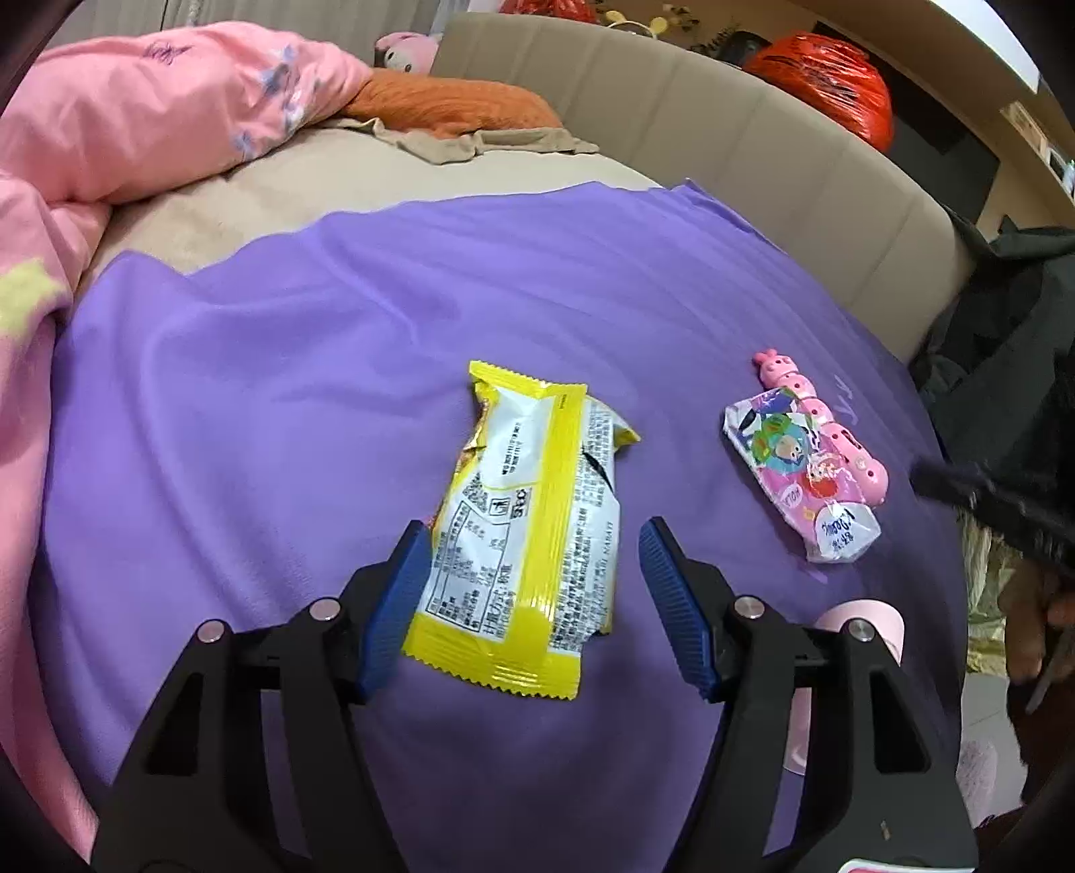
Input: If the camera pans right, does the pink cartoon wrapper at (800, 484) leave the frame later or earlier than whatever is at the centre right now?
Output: later
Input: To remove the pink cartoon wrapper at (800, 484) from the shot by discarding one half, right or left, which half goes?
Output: right
